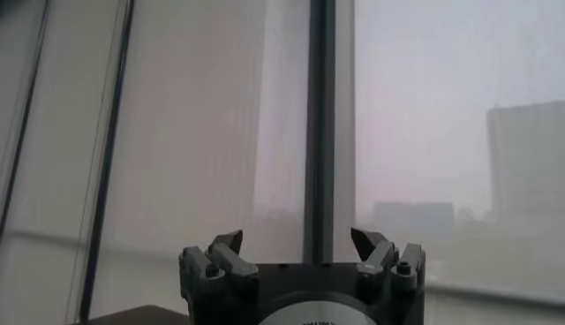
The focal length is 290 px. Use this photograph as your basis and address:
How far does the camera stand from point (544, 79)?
29.99 inches

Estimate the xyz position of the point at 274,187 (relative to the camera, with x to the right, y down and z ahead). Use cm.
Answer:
(-3.5, 7.0, 103.0)

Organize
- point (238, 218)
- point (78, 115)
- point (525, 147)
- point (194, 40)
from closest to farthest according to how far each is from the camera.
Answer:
point (525, 147)
point (238, 218)
point (194, 40)
point (78, 115)

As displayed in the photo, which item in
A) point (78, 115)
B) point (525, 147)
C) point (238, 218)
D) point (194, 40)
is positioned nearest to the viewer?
point (525, 147)

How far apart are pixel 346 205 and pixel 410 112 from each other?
0.349 meters

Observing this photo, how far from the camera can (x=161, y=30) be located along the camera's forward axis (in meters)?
1.418

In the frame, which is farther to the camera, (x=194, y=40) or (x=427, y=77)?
(x=194, y=40)

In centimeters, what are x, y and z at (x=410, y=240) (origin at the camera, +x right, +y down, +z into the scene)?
(36.1, 21.0, 83.5)

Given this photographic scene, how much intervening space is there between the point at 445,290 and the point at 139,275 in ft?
3.684

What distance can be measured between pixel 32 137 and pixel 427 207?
212.9 centimetres

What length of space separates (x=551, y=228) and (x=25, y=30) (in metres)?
2.854

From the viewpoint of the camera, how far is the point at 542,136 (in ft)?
2.441

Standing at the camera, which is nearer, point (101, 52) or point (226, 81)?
point (226, 81)

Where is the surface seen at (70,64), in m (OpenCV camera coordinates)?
(-1.260, -0.603, 1.688)

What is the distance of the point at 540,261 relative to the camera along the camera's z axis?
698 millimetres

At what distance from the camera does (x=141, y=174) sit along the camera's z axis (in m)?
1.313

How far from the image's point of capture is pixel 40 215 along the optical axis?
1.552m

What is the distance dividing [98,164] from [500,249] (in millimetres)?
1651

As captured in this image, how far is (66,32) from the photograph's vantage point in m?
1.785

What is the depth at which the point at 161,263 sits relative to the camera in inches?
45.93

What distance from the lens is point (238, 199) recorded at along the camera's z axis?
1082 mm

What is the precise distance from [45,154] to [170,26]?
3.394 ft
